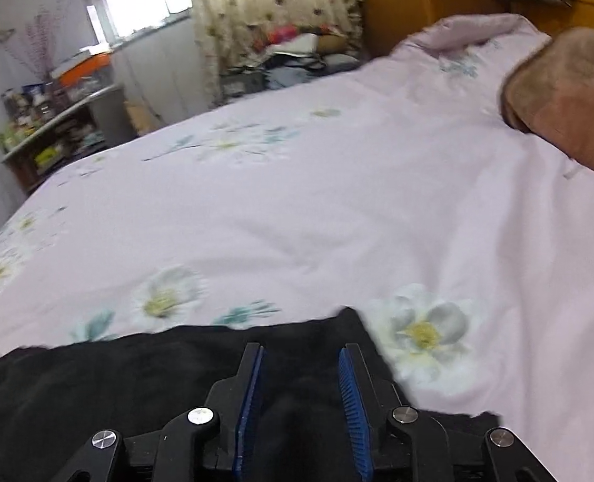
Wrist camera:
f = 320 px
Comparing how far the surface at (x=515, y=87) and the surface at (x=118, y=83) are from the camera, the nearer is the surface at (x=515, y=87).
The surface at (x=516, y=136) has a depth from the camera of 450 mm.
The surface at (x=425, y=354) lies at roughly 223 mm from the camera.
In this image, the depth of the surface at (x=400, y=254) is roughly 309 mm.
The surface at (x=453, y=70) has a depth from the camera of 768 mm.
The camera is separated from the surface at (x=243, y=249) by 374 mm.
